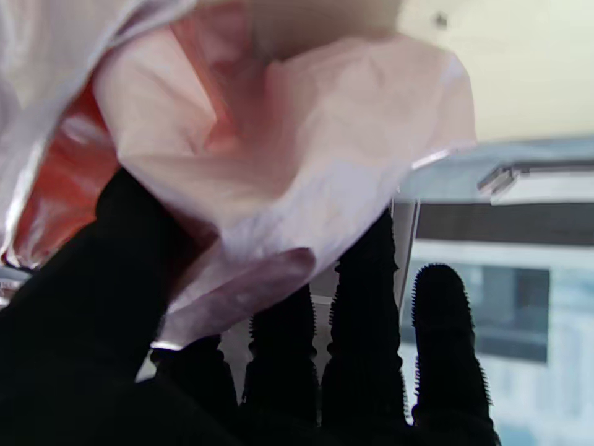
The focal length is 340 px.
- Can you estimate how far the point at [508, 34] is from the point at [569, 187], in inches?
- 11.7in
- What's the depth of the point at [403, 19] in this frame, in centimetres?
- 23.8cm
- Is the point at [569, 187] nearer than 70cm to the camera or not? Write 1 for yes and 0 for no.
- 1
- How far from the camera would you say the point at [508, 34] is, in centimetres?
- 25.0cm
